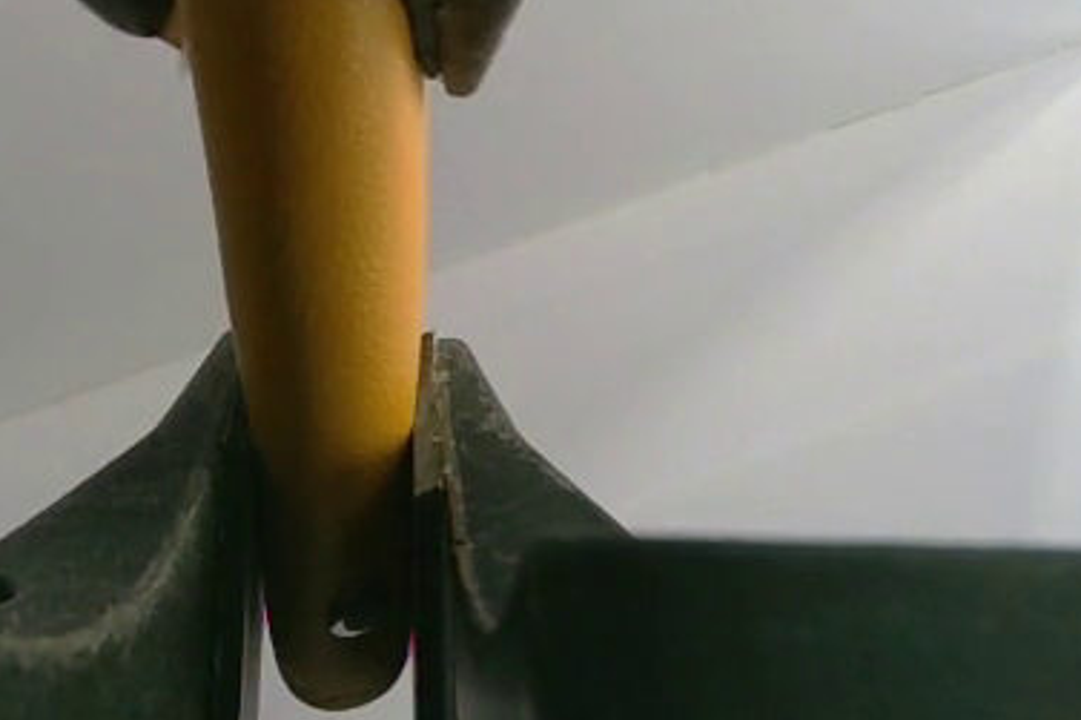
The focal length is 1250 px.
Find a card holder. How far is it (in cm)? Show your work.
Location: (319, 170)
Edges: (198, 117), (426, 94)
Apparent size = √((426 - 198)² + (117 - 94)²) = 229 px
Physical size ≈ 1.6 cm
Distance from the camera = focal length · physical size / apparent size = 1250 · 1.6 / 229 = 8.7 cm
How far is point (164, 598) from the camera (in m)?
0.069
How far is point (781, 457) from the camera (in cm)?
69.9
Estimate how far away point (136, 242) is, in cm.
80.5
